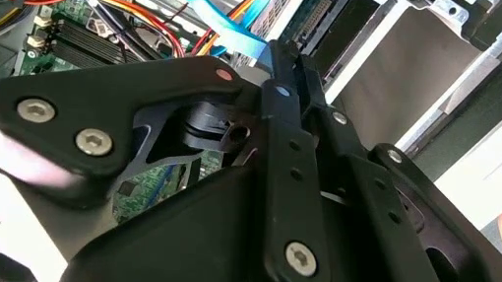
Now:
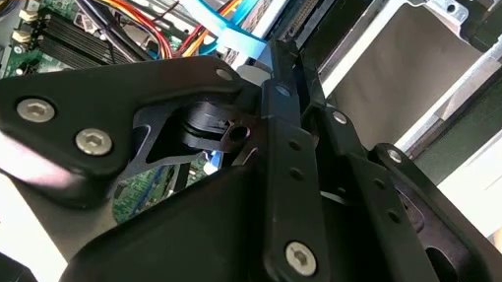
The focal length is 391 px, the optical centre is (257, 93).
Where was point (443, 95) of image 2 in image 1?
[446, 90]
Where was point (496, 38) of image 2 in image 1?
[495, 38]
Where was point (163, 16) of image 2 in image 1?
[173, 18]
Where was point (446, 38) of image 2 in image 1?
[448, 38]
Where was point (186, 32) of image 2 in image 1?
[195, 33]
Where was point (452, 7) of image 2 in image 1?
[453, 10]
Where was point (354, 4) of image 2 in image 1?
[363, 8]
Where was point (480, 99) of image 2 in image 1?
[481, 94]
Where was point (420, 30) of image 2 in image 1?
[421, 28]
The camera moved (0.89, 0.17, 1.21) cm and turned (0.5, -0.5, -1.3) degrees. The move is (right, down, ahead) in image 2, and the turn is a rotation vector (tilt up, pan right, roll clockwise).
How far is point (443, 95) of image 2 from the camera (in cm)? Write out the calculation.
Same point in image 1: (446, 90)
Lens distortion: small
With the camera's turn undone = (446, 90) rotated by (-0.5, 0.5, 1.3) degrees = (450, 98)
Disparity in x = 450 - 443 = 7 px, too small to triangulate
Depth ≈ 16.1 cm
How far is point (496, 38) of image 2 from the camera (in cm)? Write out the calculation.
Same point in image 1: (495, 38)
Lens distortion: small
With the camera's turn undone = (495, 38) rotated by (-0.5, 0.5, 1.3) degrees = (501, 47)
Disparity in y = 47 - 38 = 9 px, too small to triangulate
Depth ≈ 14.5 cm
